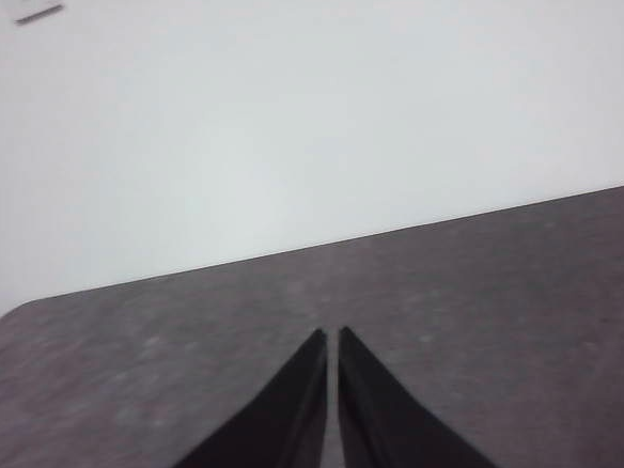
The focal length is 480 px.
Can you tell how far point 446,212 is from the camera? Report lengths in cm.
Looks like 76.3 cm.
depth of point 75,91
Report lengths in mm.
About 760 mm from the camera.
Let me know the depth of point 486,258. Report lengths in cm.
That's 65.6 cm.
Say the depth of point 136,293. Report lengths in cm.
I'd say 89.6 cm.
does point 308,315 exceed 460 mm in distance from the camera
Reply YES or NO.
YES
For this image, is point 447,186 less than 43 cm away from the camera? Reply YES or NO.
NO
